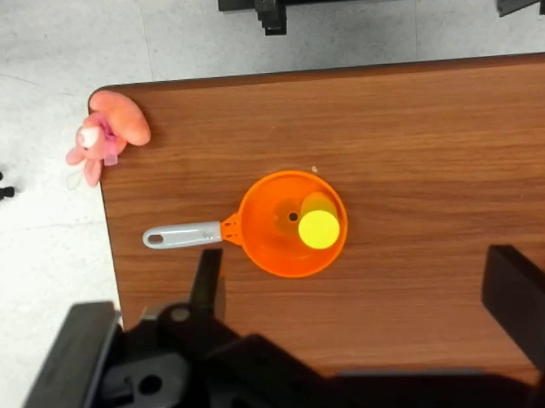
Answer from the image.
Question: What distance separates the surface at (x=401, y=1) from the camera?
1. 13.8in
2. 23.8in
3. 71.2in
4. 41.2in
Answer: 4

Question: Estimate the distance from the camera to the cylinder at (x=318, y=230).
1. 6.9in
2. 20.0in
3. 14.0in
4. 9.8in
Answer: 3

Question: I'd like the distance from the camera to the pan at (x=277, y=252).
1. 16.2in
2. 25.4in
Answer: 1

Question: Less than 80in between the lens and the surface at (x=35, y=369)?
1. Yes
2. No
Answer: 1

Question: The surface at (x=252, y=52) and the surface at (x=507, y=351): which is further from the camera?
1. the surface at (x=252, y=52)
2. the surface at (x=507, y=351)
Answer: 1

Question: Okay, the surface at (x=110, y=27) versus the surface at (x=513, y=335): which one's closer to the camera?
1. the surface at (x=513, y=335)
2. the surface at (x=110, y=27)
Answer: 1

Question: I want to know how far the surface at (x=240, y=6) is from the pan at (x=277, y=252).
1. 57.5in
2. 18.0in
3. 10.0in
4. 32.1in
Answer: 4

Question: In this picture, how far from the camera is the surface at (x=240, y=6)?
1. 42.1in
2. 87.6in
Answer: 1

